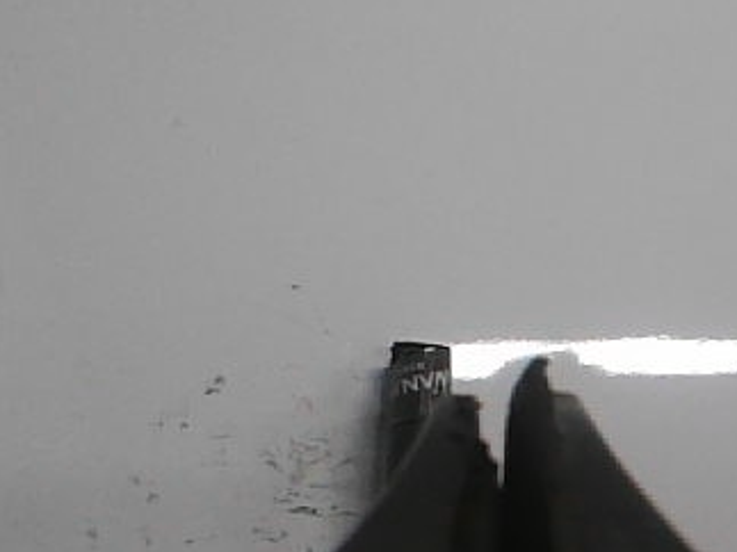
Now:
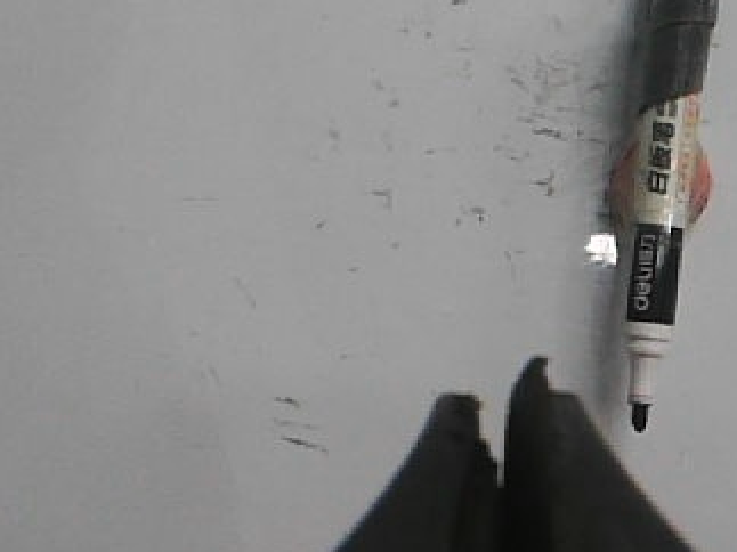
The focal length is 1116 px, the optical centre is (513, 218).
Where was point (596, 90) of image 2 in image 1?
[347, 463]
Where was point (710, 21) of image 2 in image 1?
hidden
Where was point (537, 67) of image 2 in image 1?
[291, 448]
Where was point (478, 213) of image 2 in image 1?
out of view
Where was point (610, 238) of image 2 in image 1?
out of view
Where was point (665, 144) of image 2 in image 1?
hidden
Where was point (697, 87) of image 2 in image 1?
hidden
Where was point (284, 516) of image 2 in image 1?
out of view
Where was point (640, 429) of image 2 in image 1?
out of view
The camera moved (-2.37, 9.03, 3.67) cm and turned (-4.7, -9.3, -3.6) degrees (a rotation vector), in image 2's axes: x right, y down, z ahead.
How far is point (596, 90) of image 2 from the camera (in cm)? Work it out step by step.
Same point in image 1: (347, 463)
Lens distortion: small
Corrected for the turn = (347, 463) rotated by (4.7, 9.3, 3.6) degrees = (519, 361)
Disparity in y = 361 - 90 = 271 px
Pixels from centre = 361 - 218 = 143 px
Depth = (focal length * move down - pixels from centre * move ahead) / disparity = (1116 * 9.03 - 143 * 3.67) / 271 = (10077.48 - 524.81) / 271 = 9552.67 / 271 = 35.2 cm
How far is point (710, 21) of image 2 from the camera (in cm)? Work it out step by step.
Same point in image 1: hidden, so can't triangulate
Depth by eye: about 32.8 cm
